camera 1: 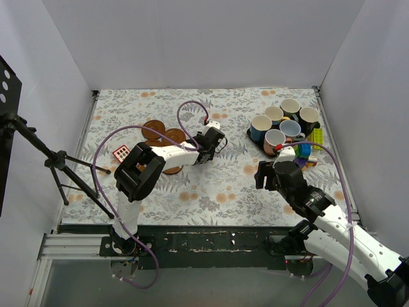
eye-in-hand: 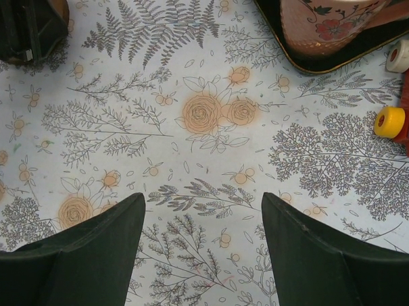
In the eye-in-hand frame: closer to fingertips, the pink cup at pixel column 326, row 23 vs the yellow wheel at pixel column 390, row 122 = pink cup
